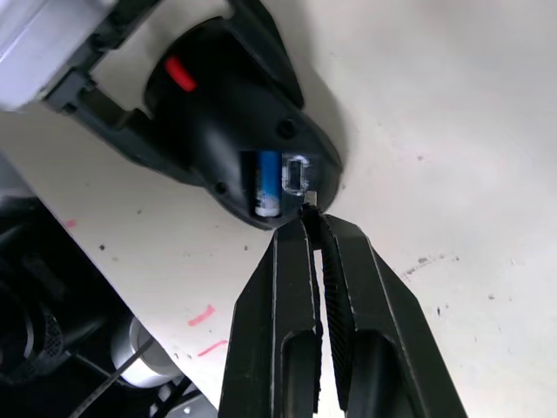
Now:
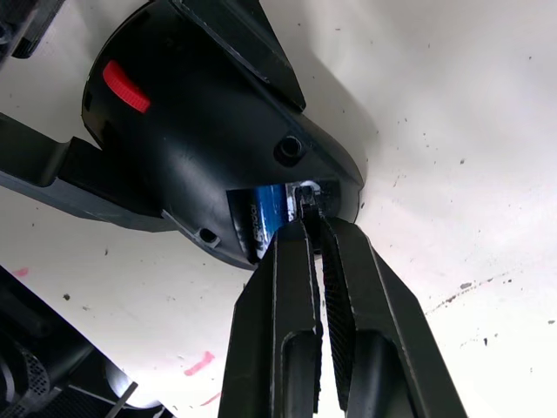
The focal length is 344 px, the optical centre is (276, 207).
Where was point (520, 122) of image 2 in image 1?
[463, 130]
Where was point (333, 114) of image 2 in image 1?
[325, 114]
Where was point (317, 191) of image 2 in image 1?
[305, 164]
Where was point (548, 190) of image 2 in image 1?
[486, 185]
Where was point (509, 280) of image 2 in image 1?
[457, 258]
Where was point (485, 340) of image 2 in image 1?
[438, 310]
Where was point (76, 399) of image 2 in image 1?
[81, 369]
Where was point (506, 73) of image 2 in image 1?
[453, 93]
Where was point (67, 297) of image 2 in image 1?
[102, 247]
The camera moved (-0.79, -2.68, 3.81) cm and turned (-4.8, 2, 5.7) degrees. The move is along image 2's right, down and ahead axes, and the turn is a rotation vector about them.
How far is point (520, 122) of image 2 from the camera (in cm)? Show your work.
In image 1: (463, 130)
Lens distortion: small
Corrected for the turn = (463, 130) rotated by (4.8, -2, -5.7) degrees = (442, 83)
Shift in x = 442 - 520 = -78 px
Pixels from centre = 442 - 276 = 166 px
Depth = (focal length * move right - pixels from centre * move ahead) / shift = (344 * (-0.79) - 166 * 3.81) / (-78) = (-271.76 - 632.46) / (-78) = -904.22 / (-78) = 11.6 cm
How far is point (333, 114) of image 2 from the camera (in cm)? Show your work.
In image 1: (325, 114)
Lens distortion: small
Corrected for the turn = (325, 114) rotated by (4.8, -2, -5.7) degrees = (303, 79)
Shift in y = 79 - 114 = -35 px
Pixels from centre = 79 - 207 = -128 px
Depth = (focal length * move down - pixels from centre * move ahead) / shift = (344 * (-2.68) - (-128) * 3.81) / (-35) = (-921.92 - (-487.68)) / (-35) = -434.24 / (-35) = 12.4 cm
